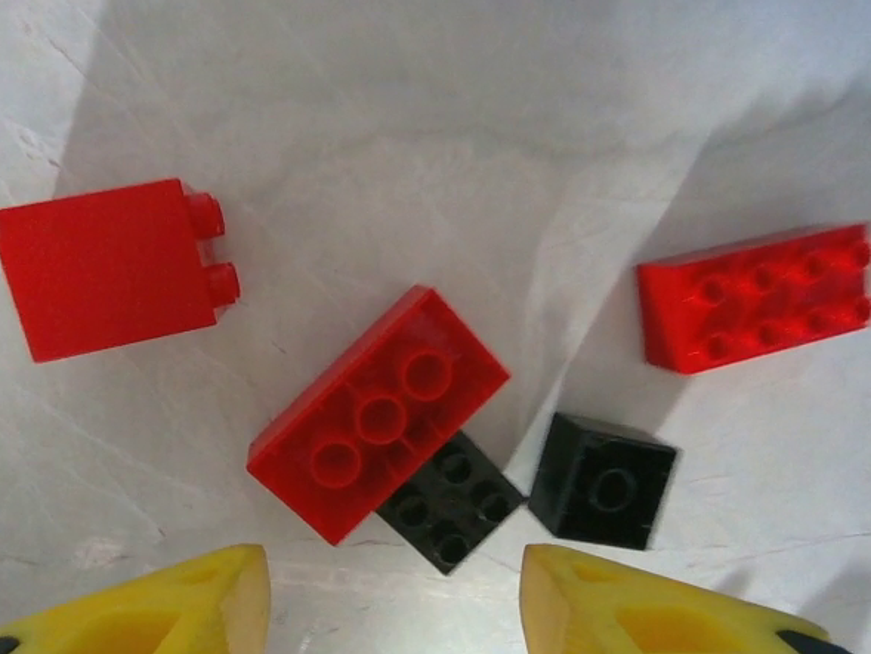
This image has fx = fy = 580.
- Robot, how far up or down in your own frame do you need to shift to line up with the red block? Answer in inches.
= up: 1.3
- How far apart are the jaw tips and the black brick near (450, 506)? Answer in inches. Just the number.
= 2.6
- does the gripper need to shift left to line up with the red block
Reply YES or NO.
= YES
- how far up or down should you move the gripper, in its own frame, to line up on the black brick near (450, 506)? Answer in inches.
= down: 1.3
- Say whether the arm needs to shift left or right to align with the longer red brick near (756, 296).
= right
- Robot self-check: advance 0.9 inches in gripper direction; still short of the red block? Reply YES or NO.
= YES
